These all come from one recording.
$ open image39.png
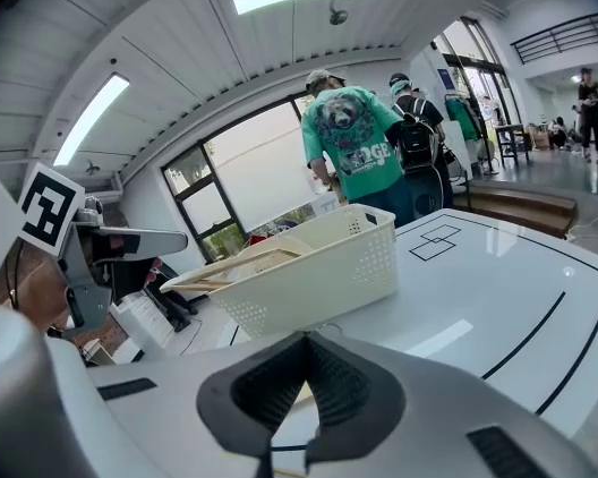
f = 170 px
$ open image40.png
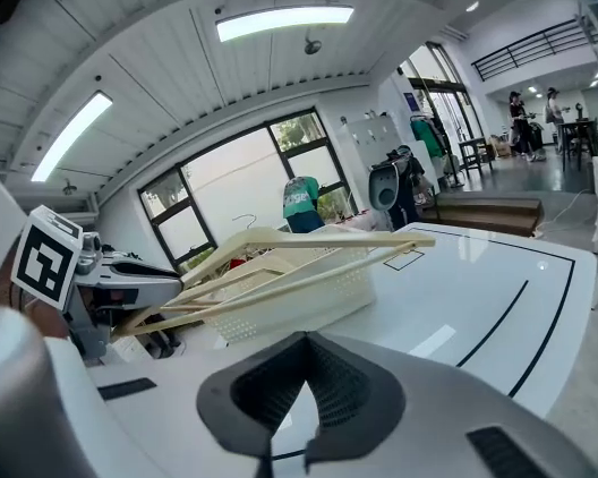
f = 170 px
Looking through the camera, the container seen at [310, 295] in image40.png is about 29 cm away.
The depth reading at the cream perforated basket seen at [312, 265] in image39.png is 26 cm.
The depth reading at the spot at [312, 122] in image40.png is 285 cm.
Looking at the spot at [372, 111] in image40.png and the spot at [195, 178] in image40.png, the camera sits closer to the spot at [372, 111] in image40.png.
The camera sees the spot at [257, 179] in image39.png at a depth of 286 cm.
